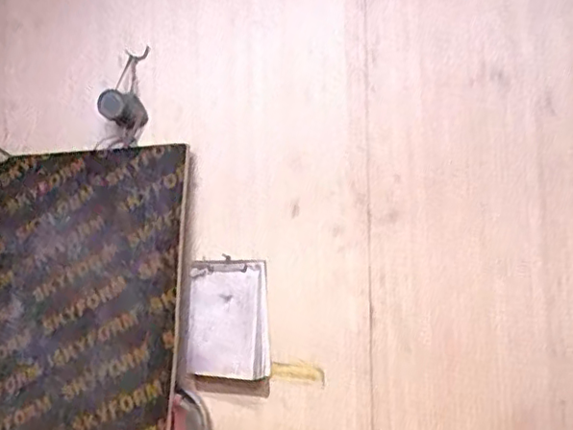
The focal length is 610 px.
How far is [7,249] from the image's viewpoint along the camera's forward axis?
1900mm

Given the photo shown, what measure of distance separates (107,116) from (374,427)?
3.828 feet

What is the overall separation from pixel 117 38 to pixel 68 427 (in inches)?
46.14

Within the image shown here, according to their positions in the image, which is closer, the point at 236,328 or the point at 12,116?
the point at 236,328

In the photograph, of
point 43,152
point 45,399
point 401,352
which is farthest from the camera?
point 43,152

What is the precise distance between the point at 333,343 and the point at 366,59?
749 millimetres

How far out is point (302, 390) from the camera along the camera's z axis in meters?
1.631

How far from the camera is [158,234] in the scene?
1699 mm

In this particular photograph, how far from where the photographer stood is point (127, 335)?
5.490ft

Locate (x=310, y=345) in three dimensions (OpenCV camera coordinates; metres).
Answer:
(0.063, 0.347, 1.631)

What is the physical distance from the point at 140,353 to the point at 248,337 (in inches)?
11.78

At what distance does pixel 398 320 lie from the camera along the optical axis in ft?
5.014

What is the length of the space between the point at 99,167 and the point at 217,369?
684 millimetres

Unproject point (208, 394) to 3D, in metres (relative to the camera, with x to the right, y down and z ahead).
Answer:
(-0.219, 0.500, 1.706)

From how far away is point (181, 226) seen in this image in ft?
5.574

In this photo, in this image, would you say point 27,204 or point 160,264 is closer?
point 160,264

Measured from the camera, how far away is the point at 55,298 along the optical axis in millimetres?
1777

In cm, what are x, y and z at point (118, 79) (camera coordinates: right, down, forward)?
(-52.6, -42.7, 191.9)

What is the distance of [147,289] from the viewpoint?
1666 millimetres

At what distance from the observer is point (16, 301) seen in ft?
6.068

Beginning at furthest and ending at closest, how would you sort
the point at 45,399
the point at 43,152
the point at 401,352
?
1. the point at 43,152
2. the point at 45,399
3. the point at 401,352

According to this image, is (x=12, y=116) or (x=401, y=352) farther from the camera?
(x=12, y=116)

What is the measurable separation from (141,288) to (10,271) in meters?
0.505
